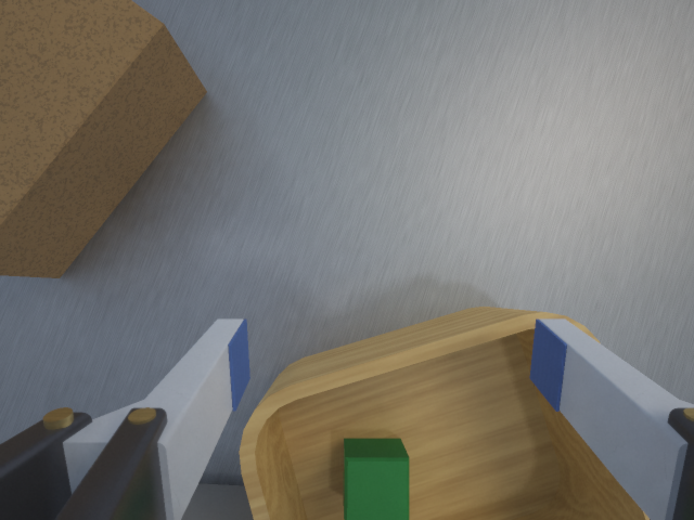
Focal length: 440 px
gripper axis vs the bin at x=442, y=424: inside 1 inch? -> nope
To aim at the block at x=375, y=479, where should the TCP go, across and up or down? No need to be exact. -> Go 0 inches left and 3 inches down.
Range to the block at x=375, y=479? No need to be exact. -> 7 inches.
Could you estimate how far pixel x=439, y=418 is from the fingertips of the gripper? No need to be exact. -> That's about 4 inches.
